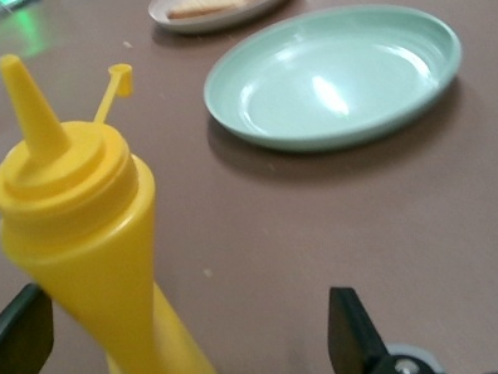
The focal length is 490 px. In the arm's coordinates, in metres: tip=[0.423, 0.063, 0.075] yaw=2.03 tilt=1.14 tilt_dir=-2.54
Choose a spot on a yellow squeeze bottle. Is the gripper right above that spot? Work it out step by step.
Yellow squeeze bottle: at (71, 190)
Where the gripper would land: (195, 297)
Offset right in the picture ≈ -0.007 m
Offset up in the picture ≈ -0.017 m (as if seen from straight overhead; perspective puts the point's pixel above the landing spot)
Picture right, in the arm's axes = (cos(yaw), sin(yaw)) = (cos(2.03), sin(2.03)) = (-0.443, 0.896)
Picture up, in the arm's axes = (-sin(yaw), cos(yaw)) = (-0.896, -0.443)
Move = offset right * picture right + offset up * picture up = -0.007 * (-0.443, 0.896) + (-0.017) * (-0.896, -0.443) = (0.018, 0.001) m
New position = tip + move = (0.423, 0.063) + (0.018, 0.001) = (0.441, 0.064) m
Distance to move = sqrt(0.018^2 + 0.001^2) = 0.018 m
Lined up (within 0.02 m)? 0.018 < 0.02, so yes
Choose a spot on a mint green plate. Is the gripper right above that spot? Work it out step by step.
Mint green plate: at (331, 79)
Where the gripper would land: (195, 297)
Offset right in the picture ≈ 0.081 m
Offset up in the picture ≈ 0.252 m
Picture right, in the arm's axes = (cos(yaw), sin(yaw)) = (cos(2.03), sin(2.03)) = (-0.443, 0.896)
Picture up, in the arm's axes = (-sin(yaw), cos(yaw)) = (-0.896, -0.443)
Move = offset right * picture right + offset up * picture up = 0.081 * (-0.443, 0.896) + 0.252 * (-0.896, -0.443) = (-0.262, -0.039) m
New position = tip + move = (0.423, 0.063) + (-0.262, -0.039) = (0.161, 0.024) m
Distance to move = sqrt((-0.262)^2 + (-0.039)^2) = 0.265 m
Lined up (within 0.02 m)? 0.265 >= 0.02, so no
